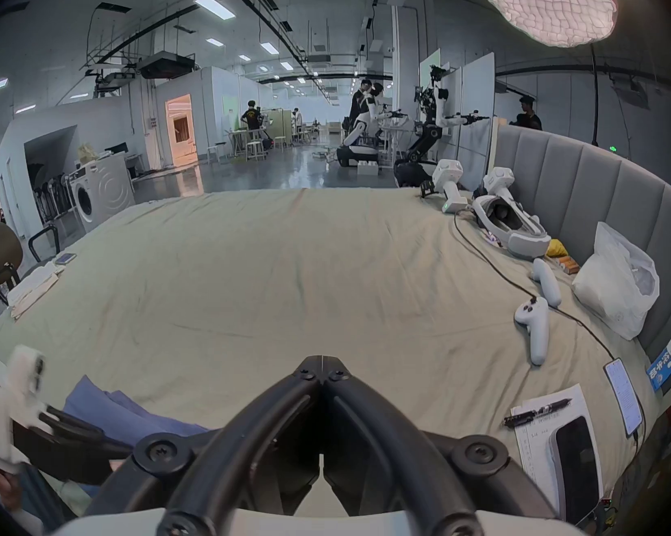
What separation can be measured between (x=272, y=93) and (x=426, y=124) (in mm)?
5600

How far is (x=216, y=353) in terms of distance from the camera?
0.285 metres

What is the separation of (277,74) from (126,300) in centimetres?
766.2

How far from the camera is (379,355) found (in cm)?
29.6

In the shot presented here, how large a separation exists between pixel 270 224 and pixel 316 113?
21.489 feet

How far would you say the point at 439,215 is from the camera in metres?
0.705

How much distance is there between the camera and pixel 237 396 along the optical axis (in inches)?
9.32

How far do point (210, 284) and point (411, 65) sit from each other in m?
6.155

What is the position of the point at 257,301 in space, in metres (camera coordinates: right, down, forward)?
(-0.132, 0.059, 0.375)

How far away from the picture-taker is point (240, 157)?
5.140 metres

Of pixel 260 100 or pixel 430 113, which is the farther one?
pixel 260 100

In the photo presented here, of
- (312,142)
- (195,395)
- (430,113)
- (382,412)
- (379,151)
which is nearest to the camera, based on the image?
(382,412)

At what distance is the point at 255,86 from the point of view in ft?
17.318

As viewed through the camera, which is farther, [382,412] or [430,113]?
[430,113]

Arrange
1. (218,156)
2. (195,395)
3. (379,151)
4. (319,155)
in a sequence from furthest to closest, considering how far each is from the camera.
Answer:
(218,156)
(319,155)
(379,151)
(195,395)

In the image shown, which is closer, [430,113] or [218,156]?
[430,113]

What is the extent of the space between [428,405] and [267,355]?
0.215 m

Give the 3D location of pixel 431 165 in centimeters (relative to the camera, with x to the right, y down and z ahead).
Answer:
(110.3, -115.3, 230.9)

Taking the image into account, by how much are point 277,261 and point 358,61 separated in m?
7.590

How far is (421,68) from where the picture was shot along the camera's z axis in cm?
295.6

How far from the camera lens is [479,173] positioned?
2.231m

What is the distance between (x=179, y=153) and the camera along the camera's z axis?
5.470 m

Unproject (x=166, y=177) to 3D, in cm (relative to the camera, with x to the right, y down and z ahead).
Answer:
(-412.4, -217.6, 433.5)
